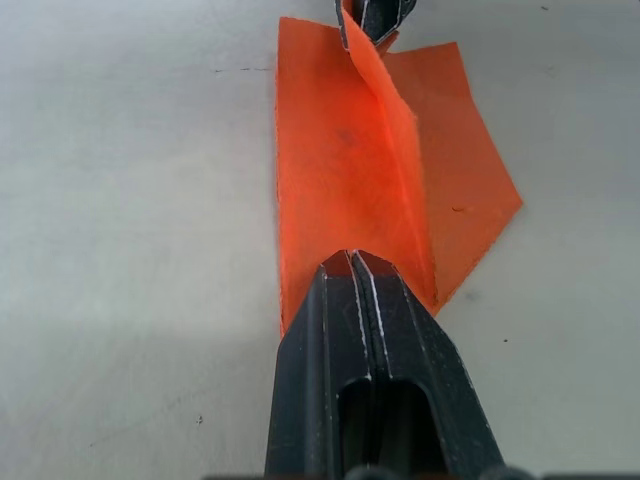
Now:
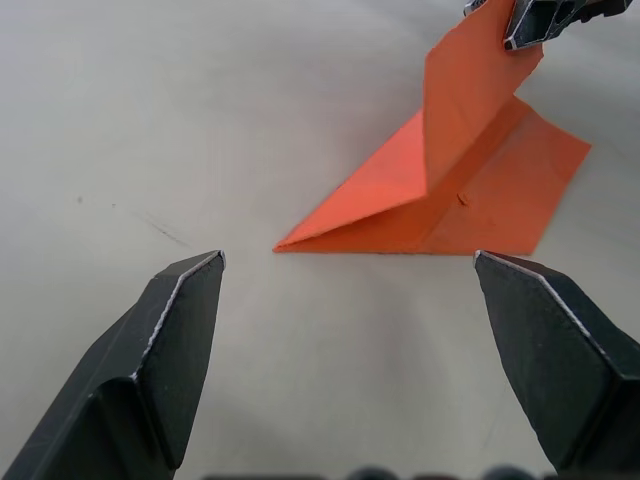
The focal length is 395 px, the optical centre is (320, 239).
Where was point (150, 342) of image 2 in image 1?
on the gripper
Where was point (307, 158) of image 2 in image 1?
[138, 257]
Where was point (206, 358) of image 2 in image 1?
on the gripper
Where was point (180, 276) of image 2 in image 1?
on the gripper
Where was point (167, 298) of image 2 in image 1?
on the gripper
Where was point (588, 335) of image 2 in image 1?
on the gripper
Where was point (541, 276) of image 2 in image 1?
on the gripper
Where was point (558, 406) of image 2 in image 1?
on the gripper
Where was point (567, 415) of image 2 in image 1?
on the gripper
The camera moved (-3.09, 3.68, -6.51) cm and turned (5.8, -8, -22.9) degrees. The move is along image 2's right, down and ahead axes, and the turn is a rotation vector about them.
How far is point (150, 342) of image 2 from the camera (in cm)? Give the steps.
Same point in image 1: it moves with the camera, so can't triangulate
Depth by eye ≈ 6.1 cm
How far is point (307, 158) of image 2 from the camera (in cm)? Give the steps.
Same point in image 1: (138, 257)
Lens distortion: small
Corrected for the turn = (138, 257) rotated by (-5.8, 8, 22.9) degrees = (199, 236)
Disparity in x = 199 − 307 = -108 px
Pixels from centre = 199 − 320 = -121 px
Depth = (focal length × move right − pixels from centre × move ahead) ÷ disparity = (395 × (-3.09) − (-121) × (-6.51)) ÷ (-108) = (-1220.55 − 787.71) ÷ (-108) = -2008.26 ÷ (-108) = 18.6 cm
